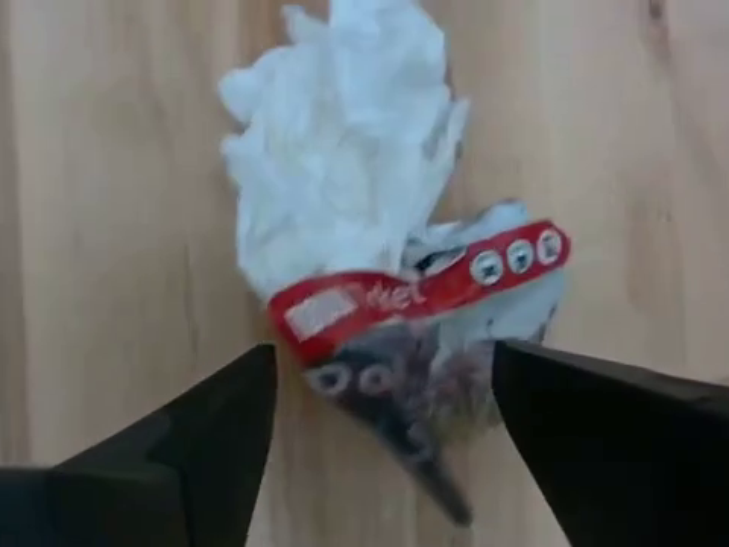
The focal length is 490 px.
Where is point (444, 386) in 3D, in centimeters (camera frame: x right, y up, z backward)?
(1.9, -2.7, -11.7)

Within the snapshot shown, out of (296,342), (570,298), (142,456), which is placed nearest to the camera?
(142,456)

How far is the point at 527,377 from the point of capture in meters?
0.09

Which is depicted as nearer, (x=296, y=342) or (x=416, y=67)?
(x=296, y=342)

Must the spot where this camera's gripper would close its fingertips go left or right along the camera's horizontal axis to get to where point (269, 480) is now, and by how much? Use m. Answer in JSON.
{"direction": "left", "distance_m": 0.027}

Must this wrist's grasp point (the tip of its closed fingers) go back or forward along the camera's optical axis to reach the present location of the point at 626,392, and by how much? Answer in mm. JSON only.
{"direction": "back", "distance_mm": 36}

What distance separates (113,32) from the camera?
0.11 metres

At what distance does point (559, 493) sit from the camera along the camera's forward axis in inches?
3.07

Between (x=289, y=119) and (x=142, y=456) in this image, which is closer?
(x=142, y=456)

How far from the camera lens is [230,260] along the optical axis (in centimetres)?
11.4

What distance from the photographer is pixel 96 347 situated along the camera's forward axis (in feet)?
0.34

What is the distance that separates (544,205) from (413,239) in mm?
48

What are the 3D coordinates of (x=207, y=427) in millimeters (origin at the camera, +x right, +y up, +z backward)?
(-23, -22, -69)

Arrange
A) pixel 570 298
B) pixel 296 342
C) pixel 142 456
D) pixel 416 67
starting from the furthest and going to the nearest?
pixel 570 298 > pixel 416 67 > pixel 296 342 > pixel 142 456

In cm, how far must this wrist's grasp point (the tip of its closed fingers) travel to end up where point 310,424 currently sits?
2.6

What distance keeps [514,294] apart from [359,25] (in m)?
0.07

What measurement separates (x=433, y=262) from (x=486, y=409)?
0.04 meters

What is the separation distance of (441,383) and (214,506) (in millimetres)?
61

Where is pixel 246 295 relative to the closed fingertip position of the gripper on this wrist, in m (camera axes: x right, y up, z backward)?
(-0.032, 0.014, -0.005)

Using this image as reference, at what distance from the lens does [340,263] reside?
99 millimetres

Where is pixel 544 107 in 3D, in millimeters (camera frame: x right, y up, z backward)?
(50, 46, -139)

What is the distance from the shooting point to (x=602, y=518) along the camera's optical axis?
2.64 inches

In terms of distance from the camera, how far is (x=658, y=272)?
0.489 feet

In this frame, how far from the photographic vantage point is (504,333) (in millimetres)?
124

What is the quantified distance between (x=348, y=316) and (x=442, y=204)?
54 millimetres

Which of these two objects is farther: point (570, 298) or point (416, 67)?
point (570, 298)

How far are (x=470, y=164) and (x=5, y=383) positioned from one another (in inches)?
4.78
